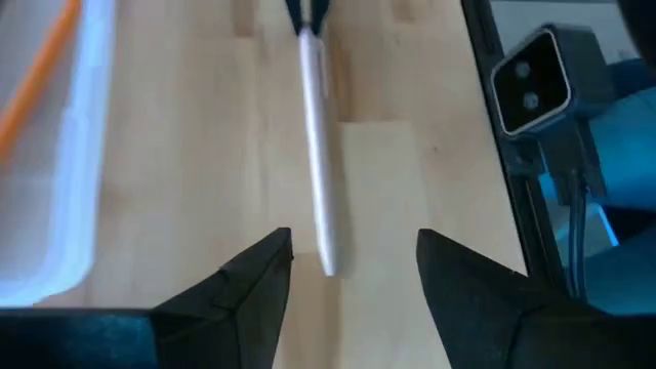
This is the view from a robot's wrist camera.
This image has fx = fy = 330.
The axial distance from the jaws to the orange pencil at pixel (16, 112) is 6.6 centimeters.
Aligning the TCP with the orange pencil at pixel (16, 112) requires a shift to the left.
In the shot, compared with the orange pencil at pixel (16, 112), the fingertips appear lower.
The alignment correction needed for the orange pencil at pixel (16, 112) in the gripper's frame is 16.3 centimeters left and 3.5 centimeters up.
